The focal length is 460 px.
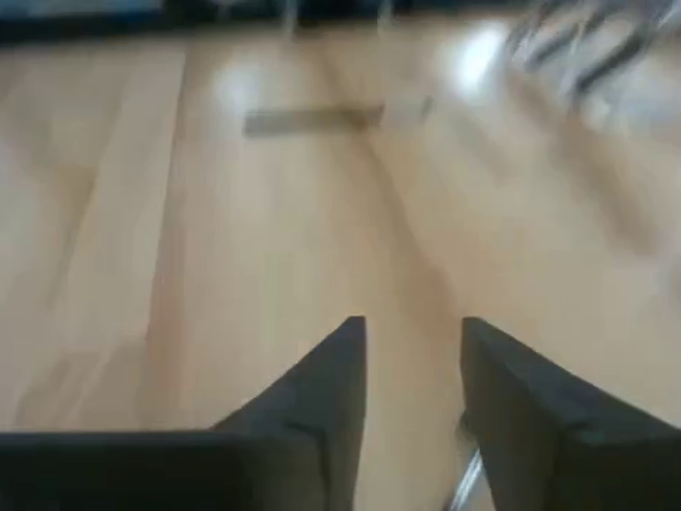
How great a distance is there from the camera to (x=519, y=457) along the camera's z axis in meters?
0.072

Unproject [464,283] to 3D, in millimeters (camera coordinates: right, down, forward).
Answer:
(63, 14, 230)

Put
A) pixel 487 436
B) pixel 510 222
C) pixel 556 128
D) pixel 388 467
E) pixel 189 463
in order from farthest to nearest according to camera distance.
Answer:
pixel 556 128
pixel 510 222
pixel 388 467
pixel 487 436
pixel 189 463

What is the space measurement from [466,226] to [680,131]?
21.4cm

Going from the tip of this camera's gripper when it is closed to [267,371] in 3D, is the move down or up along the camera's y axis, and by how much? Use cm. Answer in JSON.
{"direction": "down", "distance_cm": 3.0}

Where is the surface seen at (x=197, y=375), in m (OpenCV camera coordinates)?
(-0.060, 0.051, 0.199)

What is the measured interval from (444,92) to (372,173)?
14.0 cm

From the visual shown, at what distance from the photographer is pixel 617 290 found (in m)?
0.220

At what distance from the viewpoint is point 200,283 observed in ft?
0.783

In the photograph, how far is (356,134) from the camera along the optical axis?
34.3 centimetres

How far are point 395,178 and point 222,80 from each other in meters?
0.218

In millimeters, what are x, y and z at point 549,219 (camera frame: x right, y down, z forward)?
(123, -21, 262)

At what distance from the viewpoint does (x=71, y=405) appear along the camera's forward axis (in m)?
0.192

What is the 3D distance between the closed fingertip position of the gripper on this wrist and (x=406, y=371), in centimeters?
9.2

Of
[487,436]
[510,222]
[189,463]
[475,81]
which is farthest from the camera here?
[475,81]

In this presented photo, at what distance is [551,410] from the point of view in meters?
0.062

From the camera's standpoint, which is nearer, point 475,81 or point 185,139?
point 185,139

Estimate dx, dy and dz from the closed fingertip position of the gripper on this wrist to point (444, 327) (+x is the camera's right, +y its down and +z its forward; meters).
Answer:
(0.030, 0.014, 0.102)

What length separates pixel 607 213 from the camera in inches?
10.41

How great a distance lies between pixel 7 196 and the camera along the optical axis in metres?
0.304

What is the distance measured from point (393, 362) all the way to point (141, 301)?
12.7 centimetres

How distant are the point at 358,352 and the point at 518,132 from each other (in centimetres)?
30.5

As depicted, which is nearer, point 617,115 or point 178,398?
point 178,398

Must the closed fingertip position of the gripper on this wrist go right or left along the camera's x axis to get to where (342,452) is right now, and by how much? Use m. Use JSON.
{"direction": "left", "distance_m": 0.018}

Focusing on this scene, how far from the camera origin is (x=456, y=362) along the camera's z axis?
0.196 m

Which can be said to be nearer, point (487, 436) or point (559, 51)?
point (487, 436)

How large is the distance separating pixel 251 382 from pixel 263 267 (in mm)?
68
